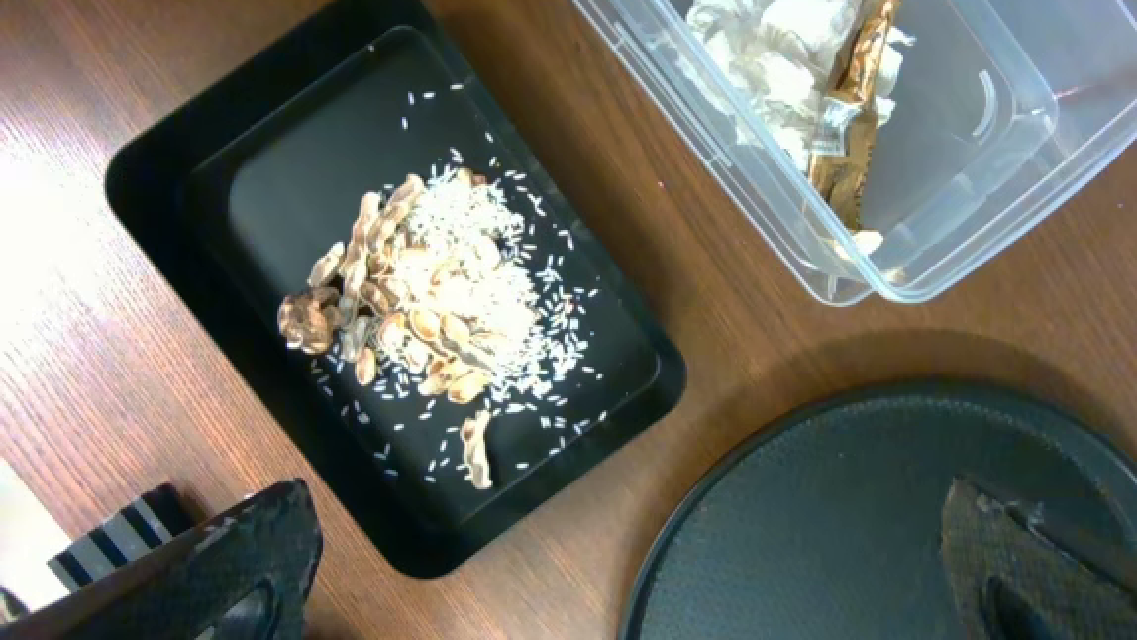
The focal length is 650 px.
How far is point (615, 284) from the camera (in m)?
0.365
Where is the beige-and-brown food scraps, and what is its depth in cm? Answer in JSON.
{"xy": [426, 294], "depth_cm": 36.1}
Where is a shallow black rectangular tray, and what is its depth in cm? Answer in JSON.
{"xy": [179, 145], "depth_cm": 33.9}
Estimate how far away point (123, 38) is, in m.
0.354
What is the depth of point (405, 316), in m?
0.360
